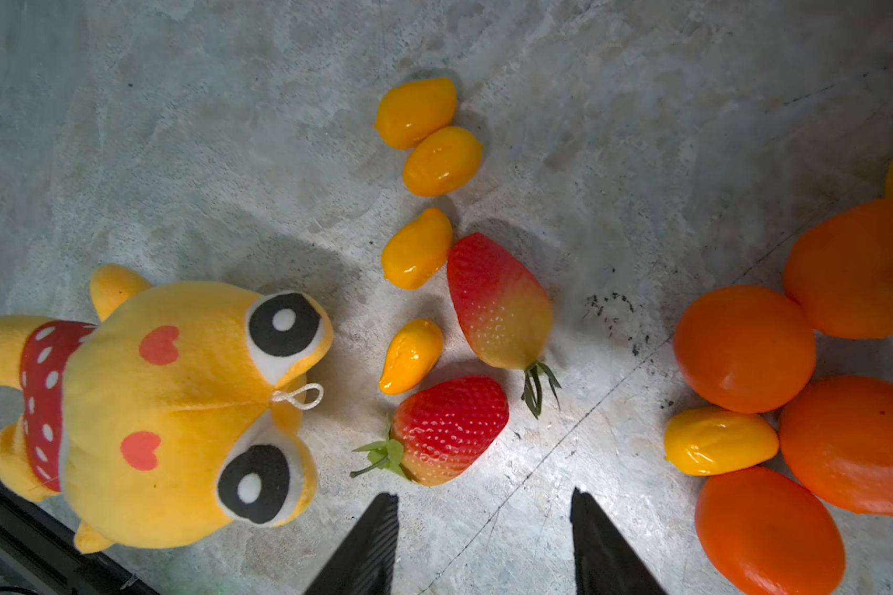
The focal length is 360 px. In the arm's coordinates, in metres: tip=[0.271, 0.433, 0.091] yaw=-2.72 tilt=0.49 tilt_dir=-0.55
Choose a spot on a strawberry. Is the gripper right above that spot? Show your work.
Strawberry: at (450, 421)
Going straight down, the gripper lands at: (525, 409)
Offset right in the picture ~ -0.028 m
Offset up in the picture ~ 0.001 m
Picture right, in the arm's axes = (cos(yaw), sin(yaw)) = (cos(-2.72), sin(-2.72)) = (-0.912, -0.409)
Picture up, in the arm's axes = (-sin(yaw), cos(yaw)) = (0.409, -0.912)
Move = offset right * picture right + offset up * picture up = -0.028 * (-0.912, -0.409) + 0.001 * (0.409, -0.912) = (0.026, 0.011) m
Goal = tip + move = (0.271, 0.433) + (0.026, 0.011) = (0.297, 0.444) m
Distance to move = sqrt(0.026**2 + 0.011**2) = 0.028 m
Lined up (within 0.02 m)? 0.028 >= 0.02, so no
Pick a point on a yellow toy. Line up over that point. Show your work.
Yellow toy: at (159, 423)
Going straight down, the gripper lands at: (525, 409)
Offset right in the picture ~ -0.127 m
Offset up in the picture ~ 0.009 m (as if seen from straight overhead; perspective puts the point's pixel below the landing spot)
Picture right, in the arm's axes = (cos(yaw), sin(yaw)) = (cos(-2.72), sin(-2.72)) = (-0.912, -0.409)
Picture up, in the arm's axes = (-sin(yaw), cos(yaw)) = (0.409, -0.912)
Move = offset right * picture right + offset up * picture up = -0.127 * (-0.912, -0.409) + 0.009 * (0.409, -0.912) = (0.120, 0.044) m
Goal = tip + move = (0.271, 0.433) + (0.120, 0.044) = (0.391, 0.477) m
Distance to move = sqrt(0.120**2 + 0.044**2) = 0.128 m
Lined up to begin with (within 0.02 m)? 0.128 >= 0.02, so no
